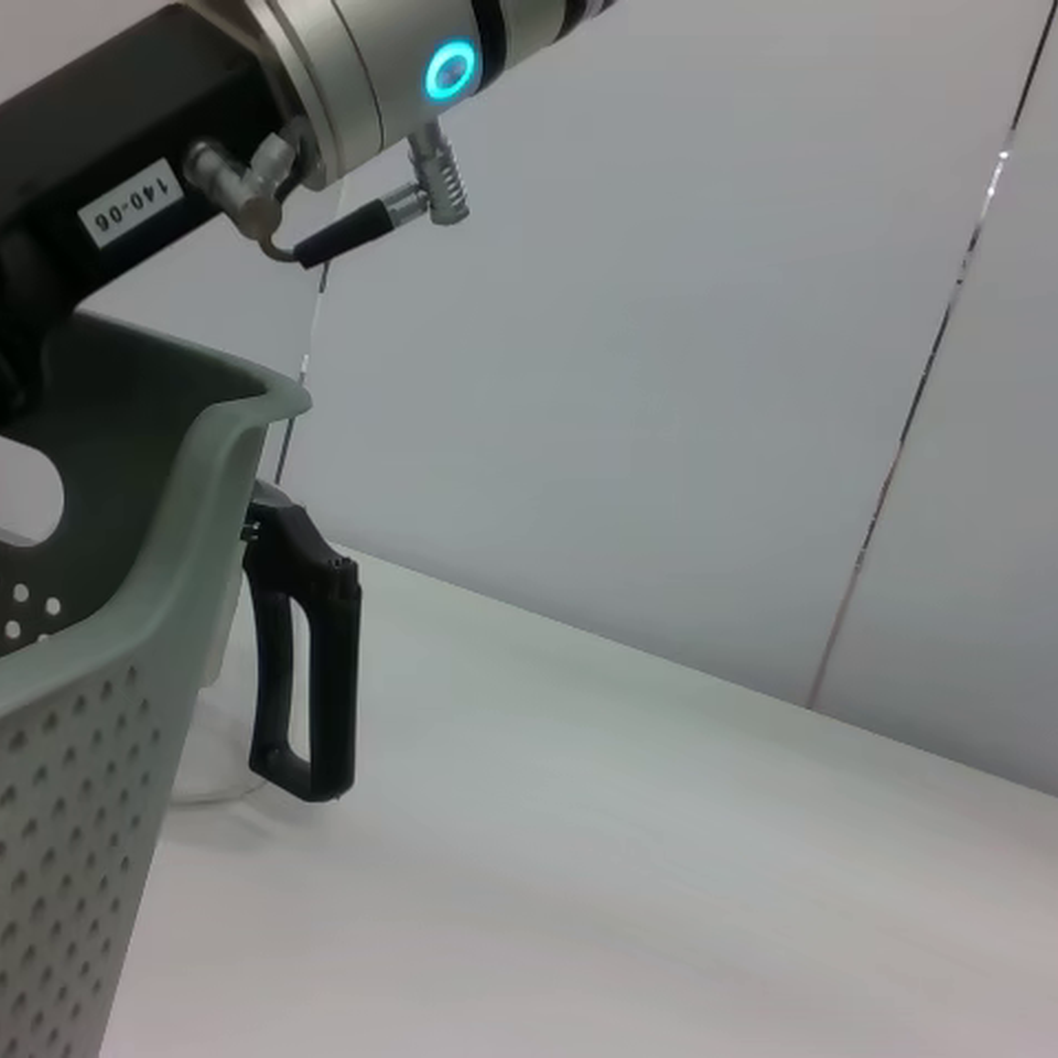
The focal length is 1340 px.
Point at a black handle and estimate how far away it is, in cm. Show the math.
Location: (292, 567)
Edge pixels: (303, 510), (303, 799)
Apparent span = 799 - 510 = 289 px
True span ≈ 10.9 cm
Depth = focal length × true span / apparent span = 1340 × 10.9 / 289 = 50.5 cm
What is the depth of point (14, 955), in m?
0.245
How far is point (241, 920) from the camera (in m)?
0.448
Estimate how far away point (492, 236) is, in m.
0.881
